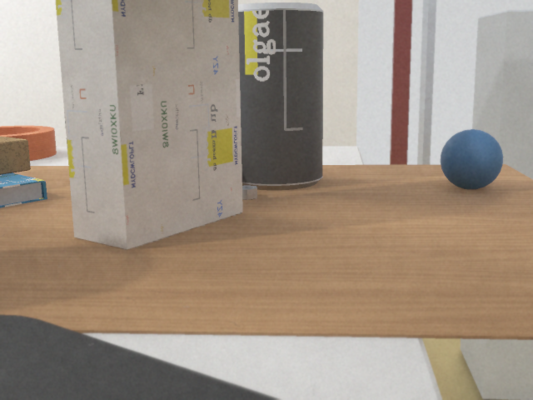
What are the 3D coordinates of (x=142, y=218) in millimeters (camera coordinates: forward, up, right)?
(314, -9, -59)

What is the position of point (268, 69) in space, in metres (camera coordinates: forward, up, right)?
(0.420, 0.084, 0.001)

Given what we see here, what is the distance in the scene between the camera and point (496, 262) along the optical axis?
283 millimetres

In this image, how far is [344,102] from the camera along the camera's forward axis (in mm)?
922

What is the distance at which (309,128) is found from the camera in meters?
0.436

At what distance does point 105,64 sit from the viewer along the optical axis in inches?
11.54

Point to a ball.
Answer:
(471, 159)

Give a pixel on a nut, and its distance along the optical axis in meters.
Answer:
[249, 192], 0.412 meters

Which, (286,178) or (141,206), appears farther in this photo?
(286,178)

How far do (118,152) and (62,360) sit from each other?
0.138 meters

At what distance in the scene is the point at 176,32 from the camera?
1.041 feet

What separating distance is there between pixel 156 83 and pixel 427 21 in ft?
7.914

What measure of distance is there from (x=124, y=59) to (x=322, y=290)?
13.6 centimetres

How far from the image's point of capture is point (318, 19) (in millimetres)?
429

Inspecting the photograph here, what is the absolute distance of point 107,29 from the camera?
0.945ft

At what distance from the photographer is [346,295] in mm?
247

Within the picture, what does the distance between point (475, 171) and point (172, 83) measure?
0.675 feet

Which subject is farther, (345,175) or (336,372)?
(345,175)

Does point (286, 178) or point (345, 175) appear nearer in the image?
point (286, 178)
